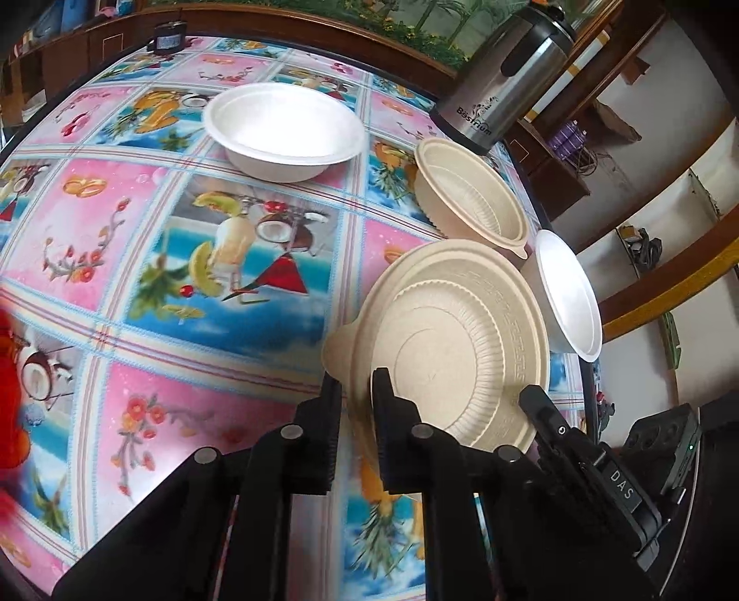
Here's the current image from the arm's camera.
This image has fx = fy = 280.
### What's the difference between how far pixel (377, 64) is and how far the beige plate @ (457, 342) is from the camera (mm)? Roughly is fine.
642

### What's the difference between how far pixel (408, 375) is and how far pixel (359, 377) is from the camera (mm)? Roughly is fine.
55

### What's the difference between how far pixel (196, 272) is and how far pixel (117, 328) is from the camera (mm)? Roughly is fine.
34

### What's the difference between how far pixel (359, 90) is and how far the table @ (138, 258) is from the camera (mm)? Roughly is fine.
201

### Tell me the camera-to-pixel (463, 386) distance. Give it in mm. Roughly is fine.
179

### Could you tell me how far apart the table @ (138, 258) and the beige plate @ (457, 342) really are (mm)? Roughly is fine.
217

